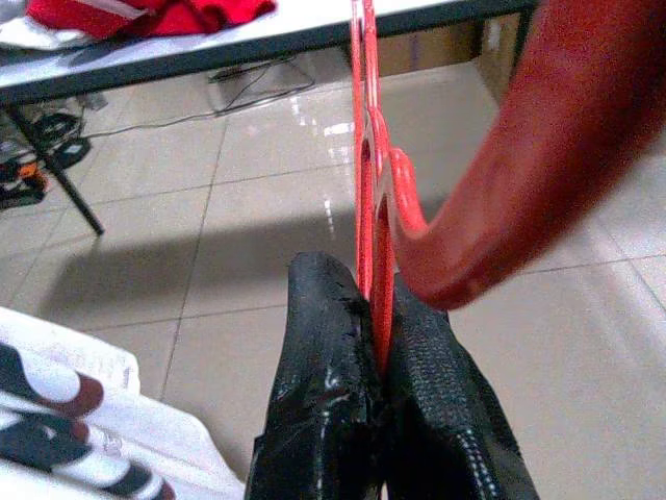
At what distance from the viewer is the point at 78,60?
0.392 meters

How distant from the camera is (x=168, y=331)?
105.6cm

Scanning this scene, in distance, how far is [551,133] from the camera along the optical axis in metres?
0.052

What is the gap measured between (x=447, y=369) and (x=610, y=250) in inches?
43.34

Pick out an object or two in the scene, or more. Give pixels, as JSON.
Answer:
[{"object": "hanger", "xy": [365, 188]}]

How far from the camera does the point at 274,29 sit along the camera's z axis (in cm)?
36.7

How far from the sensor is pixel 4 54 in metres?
0.422

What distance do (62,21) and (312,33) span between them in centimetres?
22.6

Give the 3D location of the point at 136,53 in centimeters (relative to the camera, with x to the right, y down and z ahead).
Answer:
(-18.0, -17.6, 38.3)

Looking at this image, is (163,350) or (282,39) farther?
(163,350)

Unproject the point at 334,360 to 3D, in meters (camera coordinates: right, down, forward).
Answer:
(0.000, 0.017, 0.061)

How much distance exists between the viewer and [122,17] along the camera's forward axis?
1.249 ft

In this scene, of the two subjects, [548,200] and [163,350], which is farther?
[163,350]

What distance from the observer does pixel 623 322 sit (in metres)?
0.855

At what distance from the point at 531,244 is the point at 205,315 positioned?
1091 mm

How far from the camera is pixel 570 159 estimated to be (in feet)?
0.169

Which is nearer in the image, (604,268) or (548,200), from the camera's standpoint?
(548,200)

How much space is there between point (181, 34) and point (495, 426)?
43.5cm
